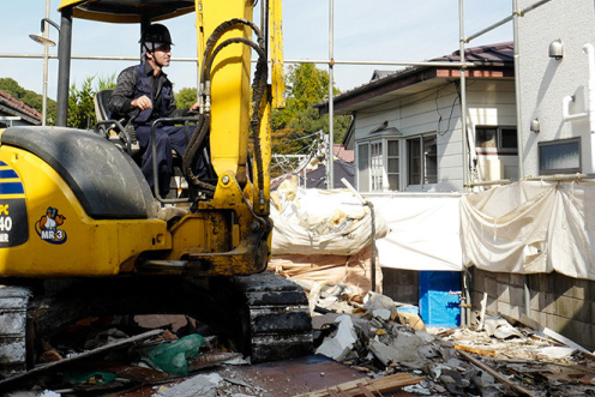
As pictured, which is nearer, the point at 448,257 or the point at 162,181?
the point at 162,181

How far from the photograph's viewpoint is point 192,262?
573 centimetres

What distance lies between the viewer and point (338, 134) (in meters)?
42.8

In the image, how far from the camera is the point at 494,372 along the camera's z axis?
6266 mm

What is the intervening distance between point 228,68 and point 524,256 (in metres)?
4.45

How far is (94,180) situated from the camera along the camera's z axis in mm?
5483

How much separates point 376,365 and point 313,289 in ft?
12.2

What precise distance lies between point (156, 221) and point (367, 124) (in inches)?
413

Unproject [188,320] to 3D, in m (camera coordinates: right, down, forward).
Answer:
(-0.99, 1.08, 7.56)

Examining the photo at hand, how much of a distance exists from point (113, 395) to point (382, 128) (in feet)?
35.1

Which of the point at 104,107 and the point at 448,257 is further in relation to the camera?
the point at 448,257

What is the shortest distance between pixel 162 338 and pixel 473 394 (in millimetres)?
2471

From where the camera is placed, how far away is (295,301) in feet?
18.9

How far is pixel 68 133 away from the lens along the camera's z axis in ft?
18.4

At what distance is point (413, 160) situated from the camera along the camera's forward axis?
558 inches

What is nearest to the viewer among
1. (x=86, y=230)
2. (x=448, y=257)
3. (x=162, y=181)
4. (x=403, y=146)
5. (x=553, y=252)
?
(x=86, y=230)

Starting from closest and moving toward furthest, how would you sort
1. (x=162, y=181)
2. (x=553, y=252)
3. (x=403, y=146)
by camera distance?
(x=162, y=181)
(x=553, y=252)
(x=403, y=146)

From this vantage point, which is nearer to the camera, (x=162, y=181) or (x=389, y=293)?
(x=162, y=181)

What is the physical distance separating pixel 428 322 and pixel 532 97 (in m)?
3.57

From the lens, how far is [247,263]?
229 inches

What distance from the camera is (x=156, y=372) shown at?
5819mm

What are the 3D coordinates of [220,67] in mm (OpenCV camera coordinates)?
(-544, -915, 5672)

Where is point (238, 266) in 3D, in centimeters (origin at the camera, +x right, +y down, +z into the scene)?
(-42, 46, 576)
